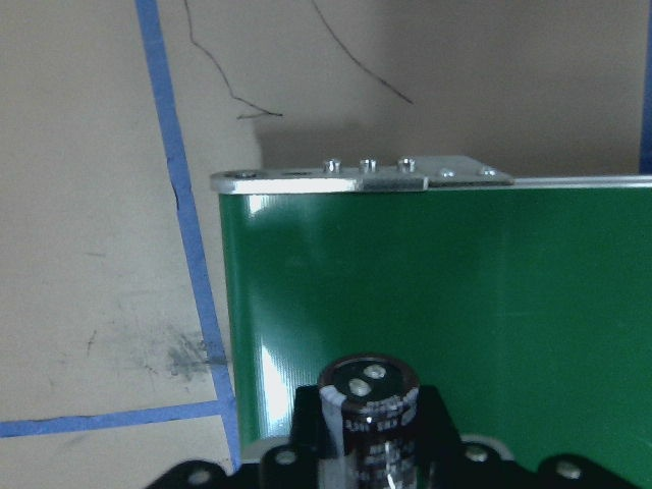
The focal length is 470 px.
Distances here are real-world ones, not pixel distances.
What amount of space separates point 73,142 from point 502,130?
0.729ft

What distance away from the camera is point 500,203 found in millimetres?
183

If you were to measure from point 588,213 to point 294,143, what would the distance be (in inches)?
5.50

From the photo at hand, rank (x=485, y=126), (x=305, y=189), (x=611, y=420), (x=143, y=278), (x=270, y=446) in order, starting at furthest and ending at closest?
(x=143, y=278) > (x=485, y=126) > (x=611, y=420) > (x=305, y=189) > (x=270, y=446)

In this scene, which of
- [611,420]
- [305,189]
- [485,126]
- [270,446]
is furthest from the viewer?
[485,126]

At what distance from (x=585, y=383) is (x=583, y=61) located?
157mm

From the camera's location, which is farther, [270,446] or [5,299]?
[5,299]

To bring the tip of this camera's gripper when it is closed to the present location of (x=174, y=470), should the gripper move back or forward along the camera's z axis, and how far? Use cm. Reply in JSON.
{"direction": "back", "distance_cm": 5.3}

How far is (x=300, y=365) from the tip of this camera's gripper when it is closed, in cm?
4.7

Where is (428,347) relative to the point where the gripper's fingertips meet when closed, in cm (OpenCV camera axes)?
(3.0, -1.4, 3.9)

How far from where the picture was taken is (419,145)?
0.807 feet

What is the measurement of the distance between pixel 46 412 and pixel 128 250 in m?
0.12

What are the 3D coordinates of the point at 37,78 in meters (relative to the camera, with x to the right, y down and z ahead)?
(-0.147, -0.082, 0.235)

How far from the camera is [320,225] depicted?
183 mm

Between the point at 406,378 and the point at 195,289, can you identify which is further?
the point at 195,289

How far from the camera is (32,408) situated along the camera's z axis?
0.29 meters

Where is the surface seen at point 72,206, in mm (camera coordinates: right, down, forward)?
(-138, -20, 253)

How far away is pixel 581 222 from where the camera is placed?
18.7cm

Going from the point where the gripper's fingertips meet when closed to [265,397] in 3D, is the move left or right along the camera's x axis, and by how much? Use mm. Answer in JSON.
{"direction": "left", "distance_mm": 40}

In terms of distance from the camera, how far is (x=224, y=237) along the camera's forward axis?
7.41 inches

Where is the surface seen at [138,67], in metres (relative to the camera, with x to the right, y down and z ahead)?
(-0.096, -0.088, 0.234)

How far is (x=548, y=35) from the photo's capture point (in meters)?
0.23

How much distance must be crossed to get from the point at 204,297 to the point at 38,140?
4.67 inches

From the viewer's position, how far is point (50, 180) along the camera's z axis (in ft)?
0.81

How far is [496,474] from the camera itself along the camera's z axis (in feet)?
0.34

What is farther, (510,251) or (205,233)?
(205,233)

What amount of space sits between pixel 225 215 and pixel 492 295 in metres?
0.11
